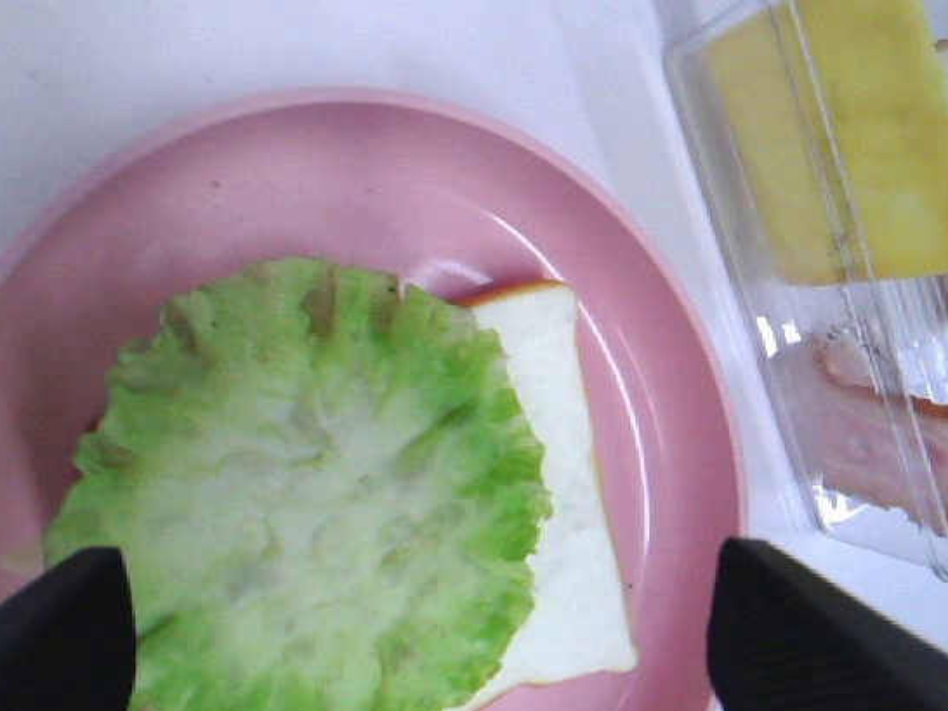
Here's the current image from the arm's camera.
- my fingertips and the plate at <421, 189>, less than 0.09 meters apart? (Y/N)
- N
